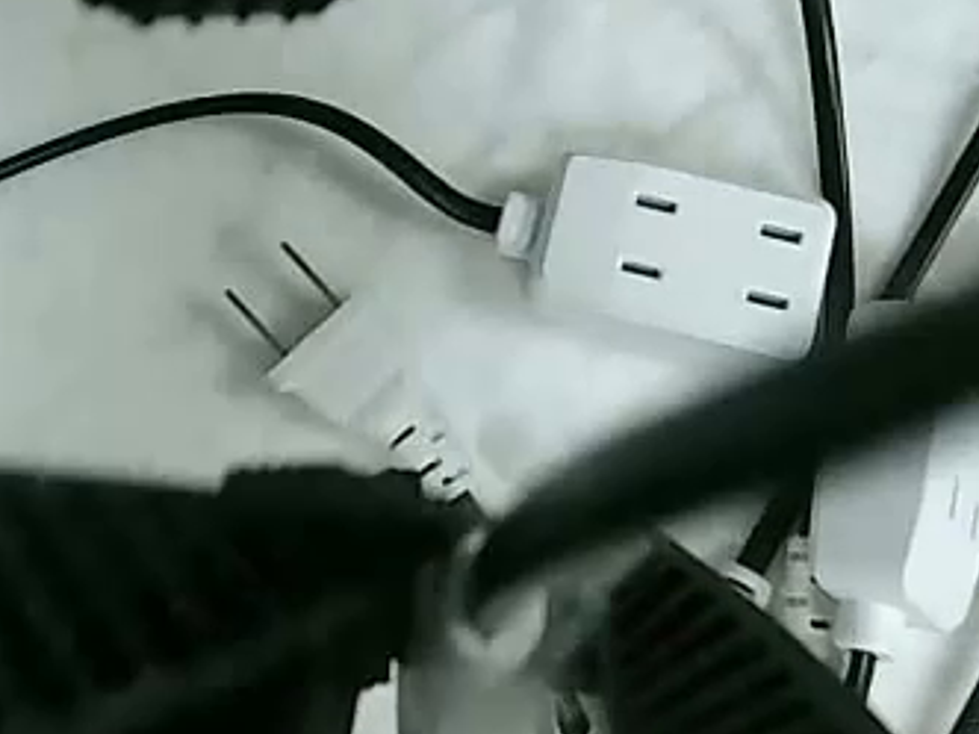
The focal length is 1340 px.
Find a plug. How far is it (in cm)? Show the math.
Position in the image: (638, 243)
Opposite edges: (505, 216), (825, 285)
Apparent size = √((825 − 505)² + (285 − 216)²) = 327 px
Real size ≈ 5.8 cm
Depth = focal length × real size ÷ apparent size = 1340 × 5.8 ÷ 327 = 23.8 cm
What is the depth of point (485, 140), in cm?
25.2
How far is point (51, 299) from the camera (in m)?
0.240
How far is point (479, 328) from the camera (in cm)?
24.3
